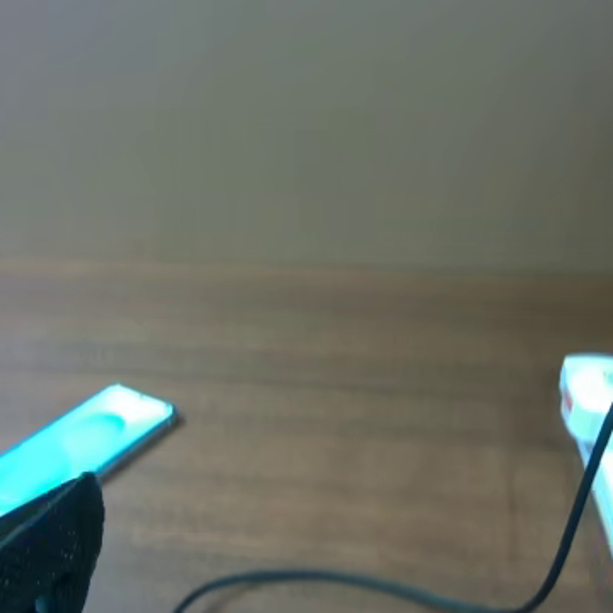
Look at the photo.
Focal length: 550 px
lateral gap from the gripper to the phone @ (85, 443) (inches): 7.2 left
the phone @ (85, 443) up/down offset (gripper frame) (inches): 6.1 down
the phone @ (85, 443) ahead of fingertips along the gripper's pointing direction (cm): 21.0
